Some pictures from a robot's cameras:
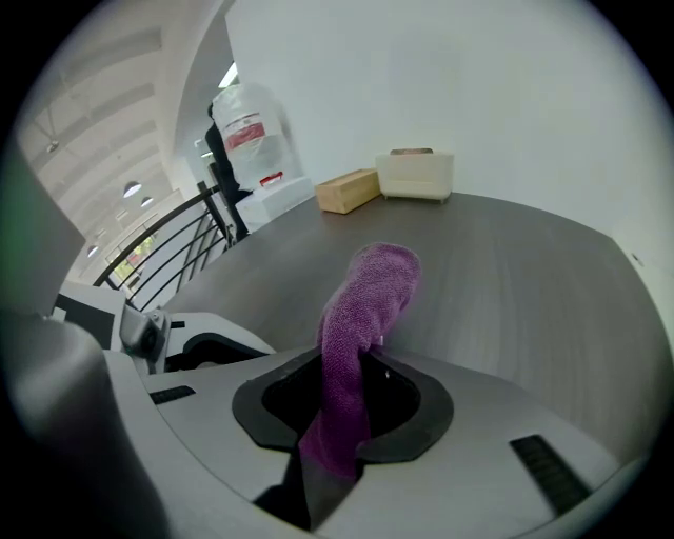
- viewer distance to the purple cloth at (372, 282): 108 millimeters
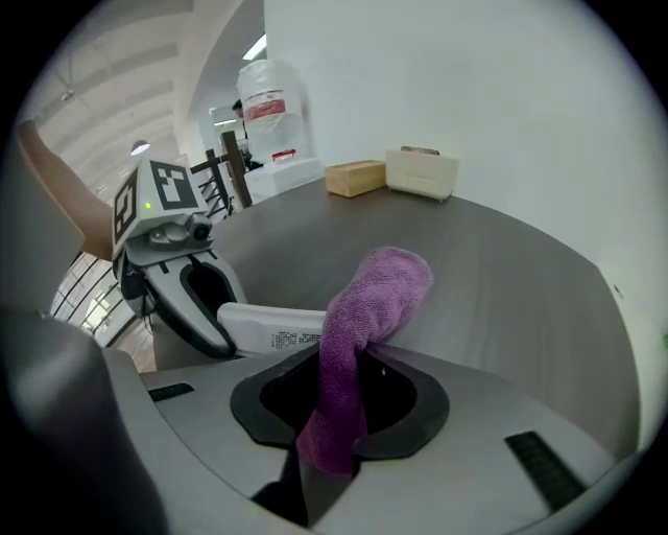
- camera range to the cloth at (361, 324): 93 millimeters
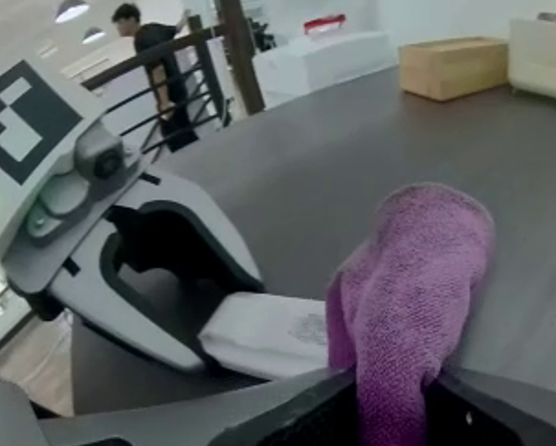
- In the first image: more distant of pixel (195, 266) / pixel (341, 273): pixel (195, 266)
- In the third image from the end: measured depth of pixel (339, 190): 400 millimeters
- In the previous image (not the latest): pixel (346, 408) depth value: 83 millimeters
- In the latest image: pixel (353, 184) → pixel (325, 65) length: 483 millimeters
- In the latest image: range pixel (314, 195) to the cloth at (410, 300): 194 millimeters
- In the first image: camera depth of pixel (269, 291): 262 millimeters
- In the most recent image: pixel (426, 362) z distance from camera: 74 millimeters
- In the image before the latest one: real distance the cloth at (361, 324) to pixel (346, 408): 59 millimeters
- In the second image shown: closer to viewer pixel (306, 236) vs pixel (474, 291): pixel (474, 291)
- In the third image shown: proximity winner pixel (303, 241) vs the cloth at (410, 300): the cloth at (410, 300)
